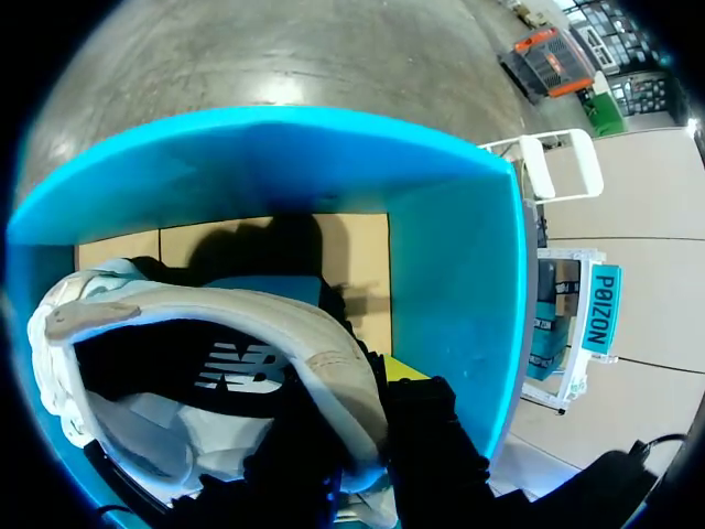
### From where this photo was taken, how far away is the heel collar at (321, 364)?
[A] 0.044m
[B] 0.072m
B

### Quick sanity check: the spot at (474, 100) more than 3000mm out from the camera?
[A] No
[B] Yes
A

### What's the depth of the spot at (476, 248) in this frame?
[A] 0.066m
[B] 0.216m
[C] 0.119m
C

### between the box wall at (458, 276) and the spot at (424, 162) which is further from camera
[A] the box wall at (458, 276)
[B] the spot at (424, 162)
A

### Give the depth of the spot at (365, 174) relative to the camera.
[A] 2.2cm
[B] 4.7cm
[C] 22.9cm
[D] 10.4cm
D

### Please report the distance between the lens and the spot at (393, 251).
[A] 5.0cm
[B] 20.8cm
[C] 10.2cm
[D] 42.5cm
B

